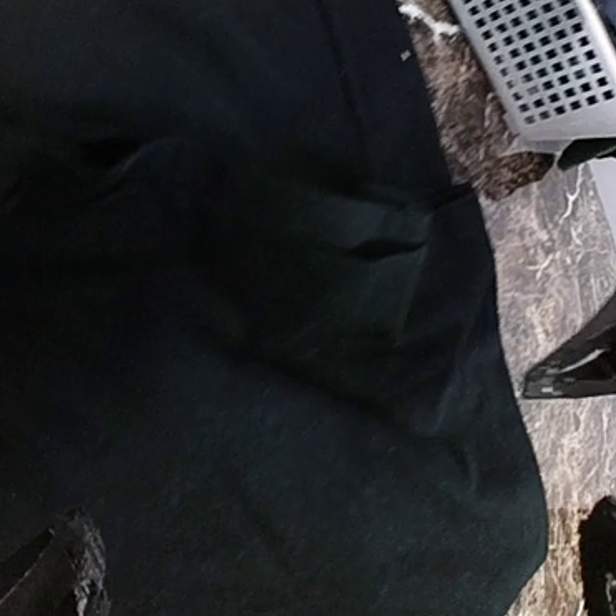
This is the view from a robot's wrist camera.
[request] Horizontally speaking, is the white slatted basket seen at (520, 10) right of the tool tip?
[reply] yes
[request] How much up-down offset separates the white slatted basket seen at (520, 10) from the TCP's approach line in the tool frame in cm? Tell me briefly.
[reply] A correction of 9cm up.
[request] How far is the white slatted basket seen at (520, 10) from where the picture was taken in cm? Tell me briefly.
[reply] The white slatted basket seen at (520, 10) sits about 36cm away.
